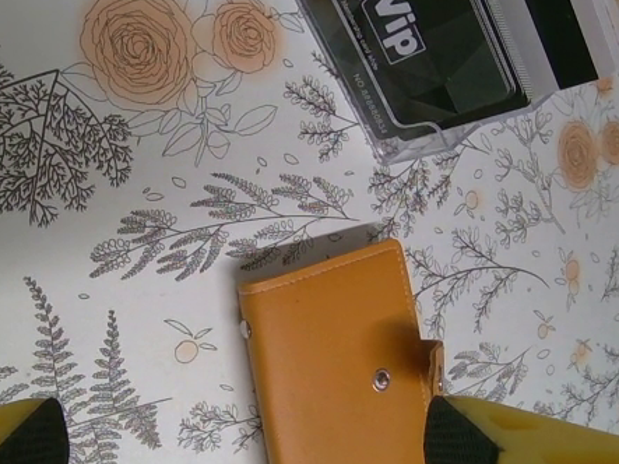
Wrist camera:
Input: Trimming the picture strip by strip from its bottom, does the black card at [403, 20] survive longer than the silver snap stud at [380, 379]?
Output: Yes
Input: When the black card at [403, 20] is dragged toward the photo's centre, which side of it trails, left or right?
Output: Right
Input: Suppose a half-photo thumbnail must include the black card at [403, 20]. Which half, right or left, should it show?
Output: Right
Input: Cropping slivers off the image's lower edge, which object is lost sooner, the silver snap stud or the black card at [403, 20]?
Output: The silver snap stud
